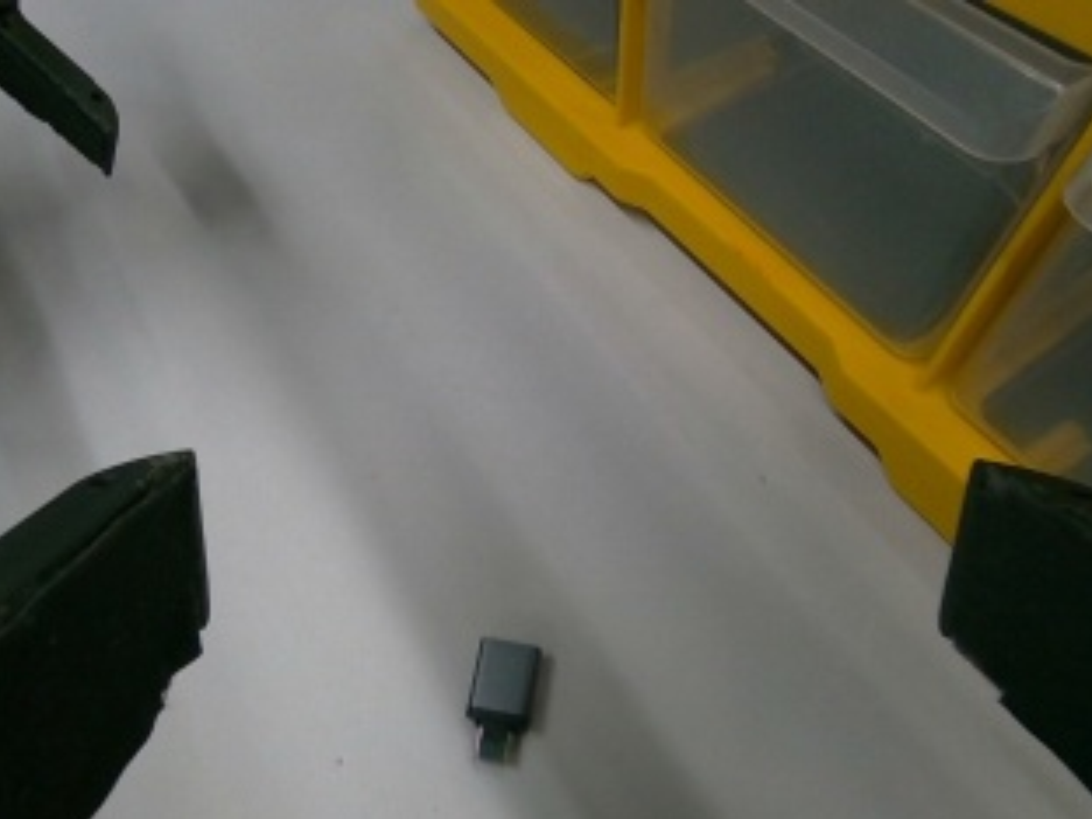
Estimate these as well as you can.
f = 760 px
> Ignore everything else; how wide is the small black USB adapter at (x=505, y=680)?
14 mm.
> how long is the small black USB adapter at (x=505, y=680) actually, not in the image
26 mm.
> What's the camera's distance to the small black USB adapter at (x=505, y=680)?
174 mm.
